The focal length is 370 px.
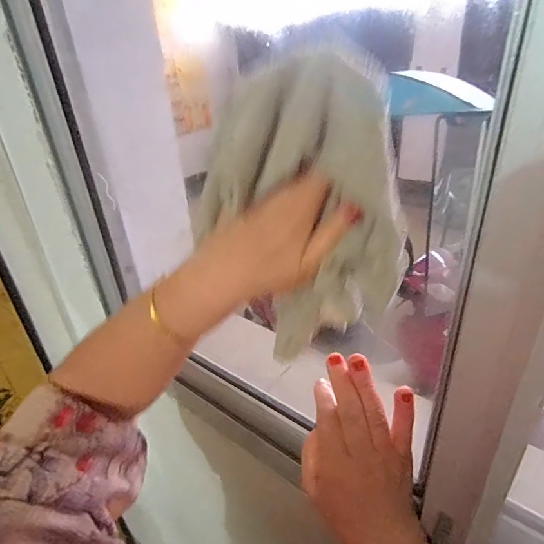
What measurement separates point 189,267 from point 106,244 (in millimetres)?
291

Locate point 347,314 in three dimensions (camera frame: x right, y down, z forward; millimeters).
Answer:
(54, 30, 266)

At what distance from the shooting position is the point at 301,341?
0.944 ft

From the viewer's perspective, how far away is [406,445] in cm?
29.1

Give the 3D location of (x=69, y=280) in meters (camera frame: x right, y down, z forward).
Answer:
(-0.374, 0.016, 0.691)

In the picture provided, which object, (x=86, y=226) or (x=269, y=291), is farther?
(x=86, y=226)

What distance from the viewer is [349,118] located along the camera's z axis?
206mm

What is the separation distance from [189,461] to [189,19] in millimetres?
943

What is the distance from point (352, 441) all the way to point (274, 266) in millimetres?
148

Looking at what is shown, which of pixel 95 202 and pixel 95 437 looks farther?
pixel 95 202

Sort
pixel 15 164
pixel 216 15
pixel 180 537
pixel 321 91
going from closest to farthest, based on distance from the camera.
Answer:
pixel 321 91 → pixel 15 164 → pixel 180 537 → pixel 216 15

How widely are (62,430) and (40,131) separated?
35.9cm

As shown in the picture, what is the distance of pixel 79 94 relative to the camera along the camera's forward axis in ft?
1.494

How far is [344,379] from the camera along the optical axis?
0.298 m

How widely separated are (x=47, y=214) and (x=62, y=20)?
0.327 metres

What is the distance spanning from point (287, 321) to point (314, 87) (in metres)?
0.152

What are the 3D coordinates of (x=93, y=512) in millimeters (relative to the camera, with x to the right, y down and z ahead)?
(-123, 165, 258)

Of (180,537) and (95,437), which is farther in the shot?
(180,537)

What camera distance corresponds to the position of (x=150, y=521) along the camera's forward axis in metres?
0.768

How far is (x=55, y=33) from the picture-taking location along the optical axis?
40.6cm

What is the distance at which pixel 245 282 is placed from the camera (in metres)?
0.262

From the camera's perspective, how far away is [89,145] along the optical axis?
473mm

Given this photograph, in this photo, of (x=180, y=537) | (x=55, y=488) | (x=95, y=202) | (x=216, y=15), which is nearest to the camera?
(x=55, y=488)
